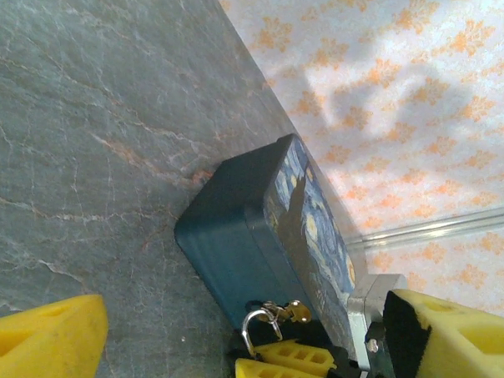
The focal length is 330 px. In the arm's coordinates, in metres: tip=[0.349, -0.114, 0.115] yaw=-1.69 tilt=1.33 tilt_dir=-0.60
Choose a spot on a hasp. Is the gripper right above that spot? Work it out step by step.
Hasp: pixel (295, 309)
Where the gripper would land: (32, 337)
Offset right in the image ~ 0.136 m
Offset up in the image ~ 0.030 m
Image right, in the arm's axes = (cos(yaw), sin(yaw)) = (cos(-1.69), sin(-1.69)) = (-0.119, -0.993)
Image up, in the arm's axes = (-sin(yaw), cos(yaw)) = (0.993, -0.119)
Move = offset right * image right + offset up * image up = 0.136 * (-0.119, -0.993) + 0.030 * (0.993, -0.119) = (0.014, -0.139) m
New position = tip + move = (0.349, -0.114) + (0.014, -0.139) = (0.363, -0.253) m
Distance to move = sqrt(0.014**2 + (-0.139)**2) = 0.140 m
Lined up (within 0.02 m)? 0.140 >= 0.02, so no
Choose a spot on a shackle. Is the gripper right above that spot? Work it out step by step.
Shackle: pixel (249, 326)
Where the gripper would land: (32, 337)
Offset right in the image ~ 0.150 m
Offset up in the image ~ 0.026 m
Image right, in the arm's axes = (cos(yaw), sin(yaw)) = (cos(-1.69), sin(-1.69)) = (-0.119, -0.993)
Image up, in the arm's axes = (-sin(yaw), cos(yaw)) = (0.993, -0.119)
Move = offset right * image right + offset up * image up = 0.150 * (-0.119, -0.993) + 0.026 * (0.993, -0.119) = (0.008, -0.152) m
New position = tip + move = (0.349, -0.114) + (0.008, -0.152) = (0.357, -0.266) m
Distance to move = sqrt(0.008**2 + (-0.152)**2) = 0.152 m
Lined up (within 0.02 m)? 0.152 >= 0.02, so no
